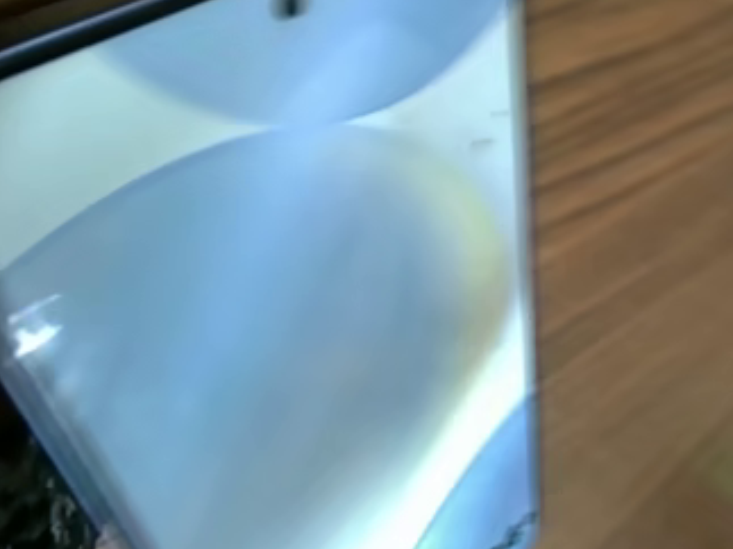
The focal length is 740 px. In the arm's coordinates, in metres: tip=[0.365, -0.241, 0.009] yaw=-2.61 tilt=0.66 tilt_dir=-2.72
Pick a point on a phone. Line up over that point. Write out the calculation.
Phone: at (214, 178)
Where the gripper would land: (363, 342)
Gap right in the image ≈ -0.017 m
Gap up in the image ≈ 0.034 m
Image right, in the arm's axes = (cos(yaw), sin(yaw)) = (cos(-2.61), sin(-2.61)) = (-0.862, -0.507)
Image up, in the arm's axes = (-sin(yaw), cos(yaw)) = (0.507, -0.862)
Move = gap right × image right + gap up × image up = -0.017 × (-0.862, -0.507) + 0.034 × (0.507, -0.862) = (0.032, -0.021) m
New position = tip + move = (0.365, -0.241) + (0.032, -0.021) = (0.397, -0.262) m
Length of the move = √(0.032² + (-0.021)²) = 0.038 m
Lined up before moving (within 0.02 m)? 0.038 ≥ 0.02, so no
